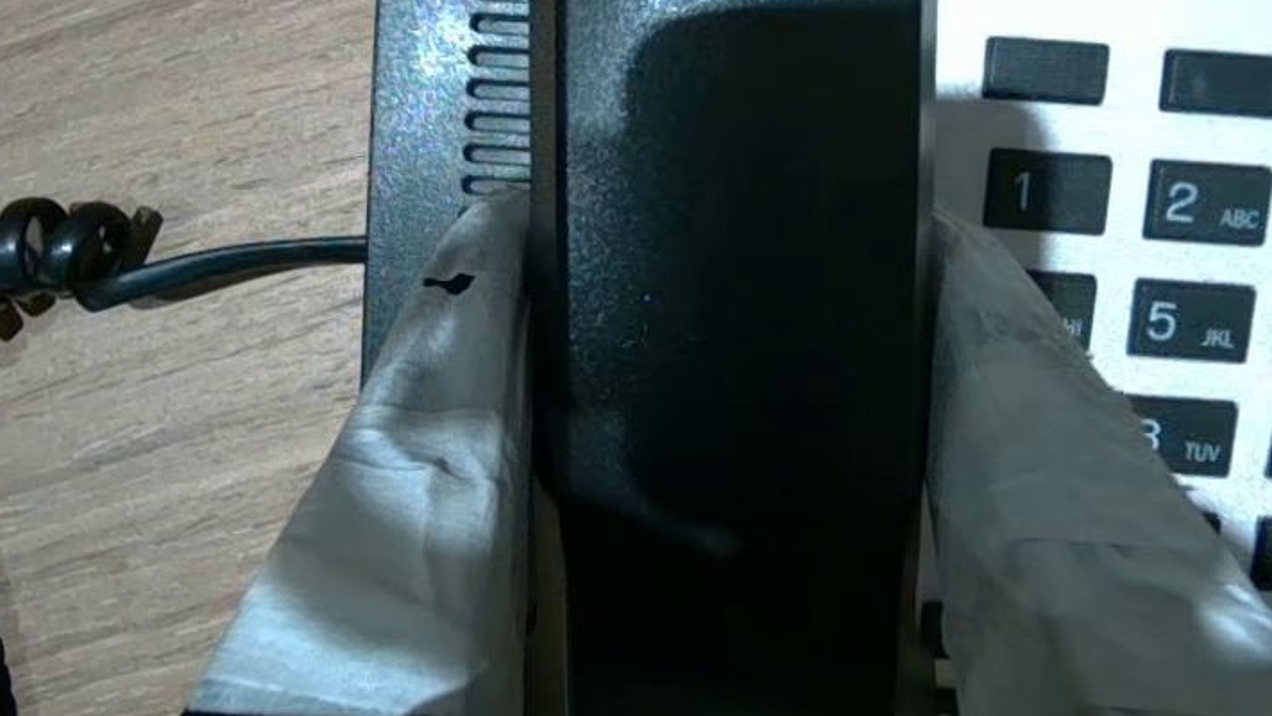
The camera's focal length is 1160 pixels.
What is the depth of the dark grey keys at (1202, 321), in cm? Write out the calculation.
True size: about 1.5 cm
Opposite edges: (1131, 317), (1251, 325)
Size in pixels = sqrt((1251 - 1131)^2 + (325 - 317)^2) = 120 px
Distance = focal length * true size / size in pixels = 1160 * 1.5 / 120 = 14.5 cm
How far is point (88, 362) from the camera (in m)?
0.191
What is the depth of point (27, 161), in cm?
19.1
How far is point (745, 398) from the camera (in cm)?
11.5
